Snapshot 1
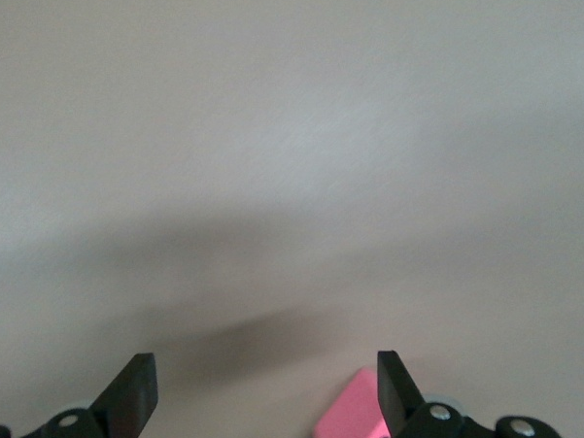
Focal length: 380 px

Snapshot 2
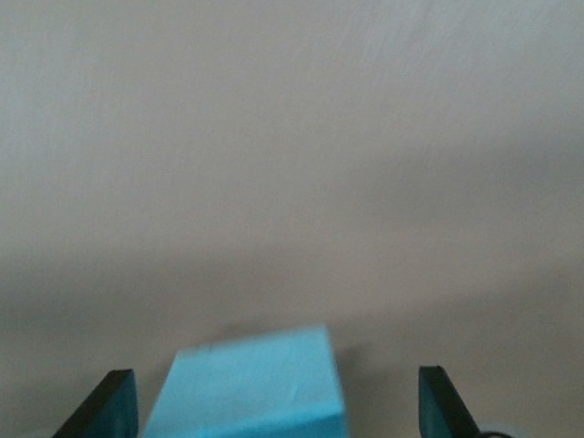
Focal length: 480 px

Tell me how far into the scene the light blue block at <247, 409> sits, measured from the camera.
roughly 14.0 centimeters

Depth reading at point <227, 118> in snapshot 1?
roughly 25.7 centimeters

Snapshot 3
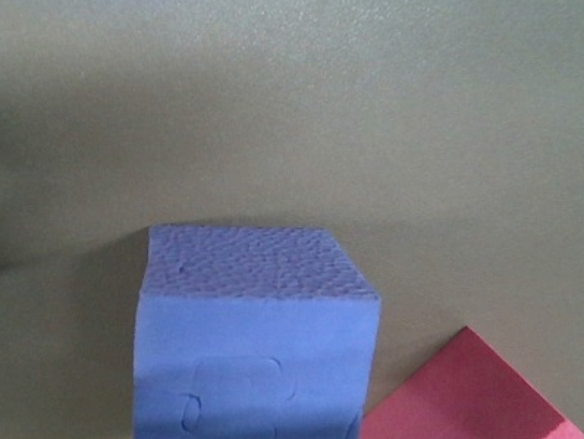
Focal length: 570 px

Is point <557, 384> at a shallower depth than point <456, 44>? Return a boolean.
false

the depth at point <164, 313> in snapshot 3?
roughly 12.7 centimeters

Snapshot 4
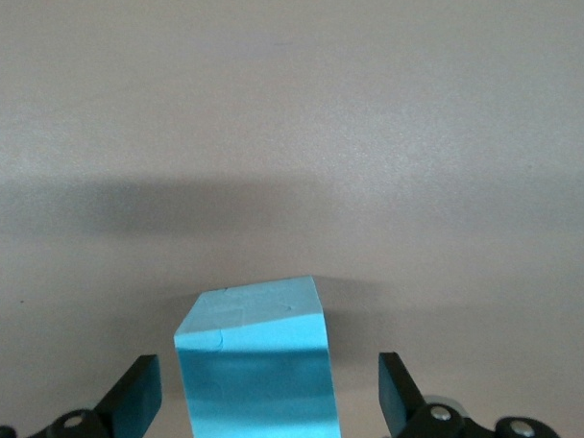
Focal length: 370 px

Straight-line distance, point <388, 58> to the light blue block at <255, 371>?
roughly 16.5 centimeters

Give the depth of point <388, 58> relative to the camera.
roughly 19.3 centimeters

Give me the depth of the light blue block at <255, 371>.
roughly 14.8 centimeters

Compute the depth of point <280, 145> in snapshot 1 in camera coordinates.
roughly 26.1 centimeters

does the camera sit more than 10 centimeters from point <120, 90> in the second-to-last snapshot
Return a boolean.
true

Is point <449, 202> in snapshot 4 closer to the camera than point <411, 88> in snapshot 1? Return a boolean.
true

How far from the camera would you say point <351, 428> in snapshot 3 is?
roughly 14.4 centimeters

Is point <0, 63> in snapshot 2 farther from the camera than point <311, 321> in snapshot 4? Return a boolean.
true

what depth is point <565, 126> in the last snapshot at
roughly 19.8 centimeters

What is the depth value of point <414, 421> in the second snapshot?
roughly 20.7 centimeters

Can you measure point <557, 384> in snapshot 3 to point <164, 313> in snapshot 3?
roughly 17.2 centimeters

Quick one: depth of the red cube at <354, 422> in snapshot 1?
roughly 24.3 centimeters

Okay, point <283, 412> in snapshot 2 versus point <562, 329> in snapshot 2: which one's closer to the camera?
point <283, 412> in snapshot 2

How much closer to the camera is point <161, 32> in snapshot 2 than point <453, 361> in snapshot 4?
3.1 centimeters

